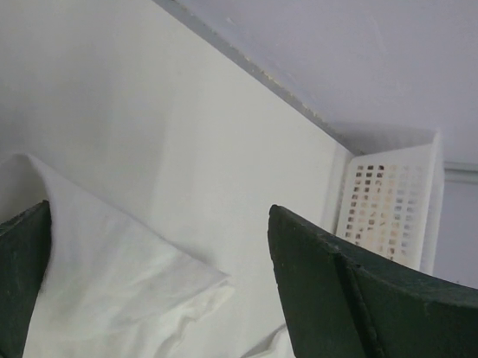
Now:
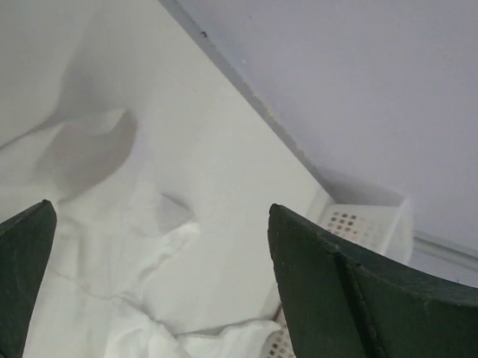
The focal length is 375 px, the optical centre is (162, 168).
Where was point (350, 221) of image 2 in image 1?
[378, 173]
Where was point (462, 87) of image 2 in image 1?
out of view
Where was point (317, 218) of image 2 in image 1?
[340, 179]
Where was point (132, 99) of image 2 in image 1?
[98, 108]
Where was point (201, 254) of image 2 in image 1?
[232, 267]
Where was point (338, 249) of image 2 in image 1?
on the gripper
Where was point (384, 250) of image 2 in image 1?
[427, 196]
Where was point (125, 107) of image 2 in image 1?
[91, 121]
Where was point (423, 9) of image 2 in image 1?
out of view
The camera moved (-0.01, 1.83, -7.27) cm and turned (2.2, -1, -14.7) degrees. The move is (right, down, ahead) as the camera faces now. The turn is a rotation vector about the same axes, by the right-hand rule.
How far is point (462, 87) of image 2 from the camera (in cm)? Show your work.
In image 1: out of view, so can't triangulate
Estimated depth: about 23.1 cm
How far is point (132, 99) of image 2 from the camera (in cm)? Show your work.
In image 1: (98, 108)
Lens distortion: small
Corrected for the turn = (98, 108) rotated by (-2.2, 1, 14.7) degrees = (120, 109)
Disparity in x = 120 - 132 = -12 px
Pixels from centre = 120 - 162 = -42 px
Depth = (focal length * move right - pixels from centre * move ahead) / disparity = (375 * (-0.01) - (-42) * (-7.27)) / (-12) = (-3.75 - 305.34) / (-12) = -309.09 / (-12) = 25.8 cm
